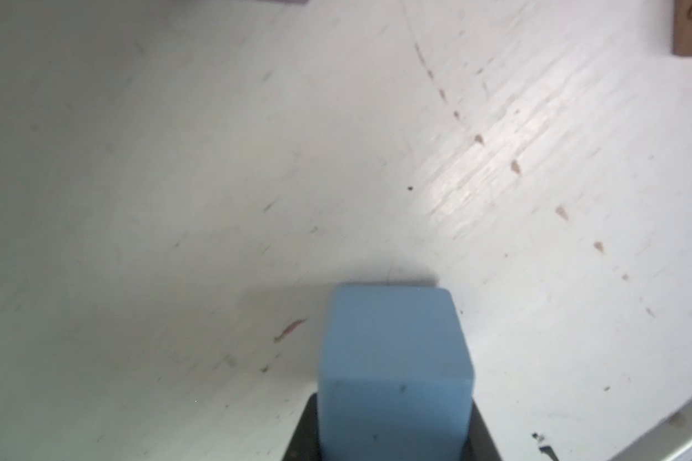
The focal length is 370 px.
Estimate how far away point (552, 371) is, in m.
0.116
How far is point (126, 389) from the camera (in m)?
0.099
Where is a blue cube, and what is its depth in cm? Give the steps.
Position in the image: (396, 365)
Endpoints: (319, 387), (472, 393)
Span in pixels = √((472 − 319)² + (393 − 387)²) = 153 px
True span ≈ 2.9 cm
Distance = focal length × true span ÷ span in pixels = 370 × 2.9 ÷ 153 = 7.0 cm
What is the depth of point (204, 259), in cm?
9.0
